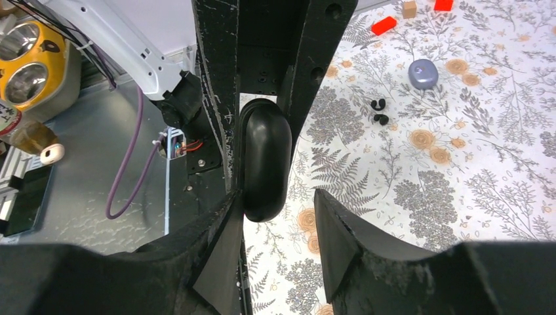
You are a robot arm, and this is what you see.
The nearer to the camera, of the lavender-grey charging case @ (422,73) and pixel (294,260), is pixel (294,260).
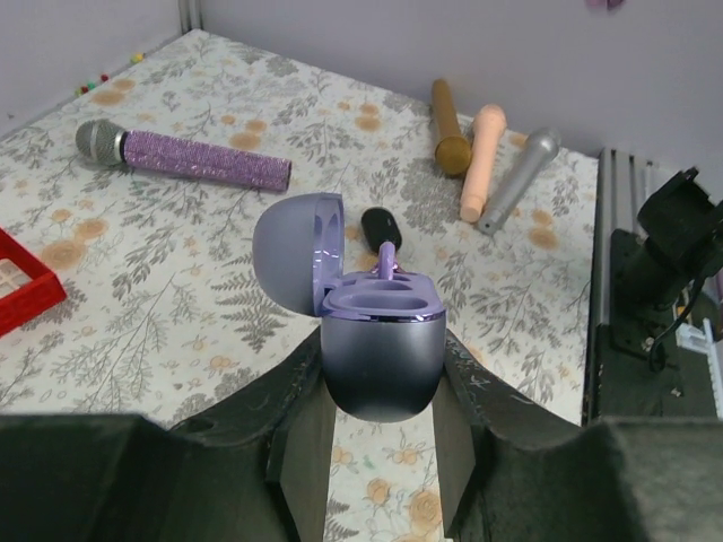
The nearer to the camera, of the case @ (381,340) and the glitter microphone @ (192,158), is the case.
